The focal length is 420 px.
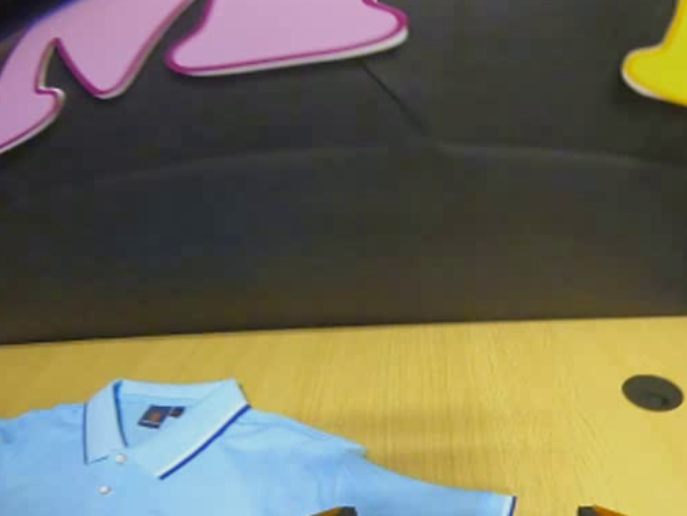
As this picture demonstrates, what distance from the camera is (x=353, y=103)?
0.933 ft

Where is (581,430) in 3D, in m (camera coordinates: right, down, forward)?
(0.178, 0.144, 0.249)

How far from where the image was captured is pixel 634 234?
1.050 ft

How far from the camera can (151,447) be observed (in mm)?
310

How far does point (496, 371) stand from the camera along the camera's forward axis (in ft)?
1.11

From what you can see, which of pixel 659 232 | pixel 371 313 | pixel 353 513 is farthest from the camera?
pixel 371 313

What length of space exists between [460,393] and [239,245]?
256mm

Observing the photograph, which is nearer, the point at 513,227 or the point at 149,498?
the point at 149,498

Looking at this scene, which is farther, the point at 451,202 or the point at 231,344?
the point at 231,344

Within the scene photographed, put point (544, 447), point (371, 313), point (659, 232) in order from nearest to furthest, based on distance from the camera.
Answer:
point (544, 447) < point (659, 232) < point (371, 313)

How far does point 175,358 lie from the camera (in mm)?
450

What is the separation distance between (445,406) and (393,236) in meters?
0.17

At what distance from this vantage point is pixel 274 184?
0.34 metres

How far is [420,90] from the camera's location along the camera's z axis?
27.3 centimetres

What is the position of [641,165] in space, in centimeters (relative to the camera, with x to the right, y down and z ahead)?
(23.3, -10.9, 27.4)

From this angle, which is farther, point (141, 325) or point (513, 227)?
point (141, 325)

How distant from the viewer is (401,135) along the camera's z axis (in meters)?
0.30

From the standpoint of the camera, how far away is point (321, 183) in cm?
33.6

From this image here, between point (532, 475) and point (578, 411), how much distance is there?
0.277 feet

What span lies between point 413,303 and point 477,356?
0.09 metres

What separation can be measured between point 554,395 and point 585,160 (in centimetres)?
23.0

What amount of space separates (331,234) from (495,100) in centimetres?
18.8

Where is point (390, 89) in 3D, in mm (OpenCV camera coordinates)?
(22, -143, 274)
